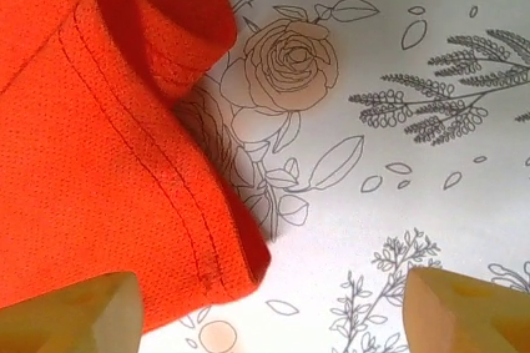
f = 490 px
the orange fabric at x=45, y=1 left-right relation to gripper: Left
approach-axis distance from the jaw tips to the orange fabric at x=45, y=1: 7.6 centimeters
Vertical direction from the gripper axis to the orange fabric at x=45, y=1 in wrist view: Up
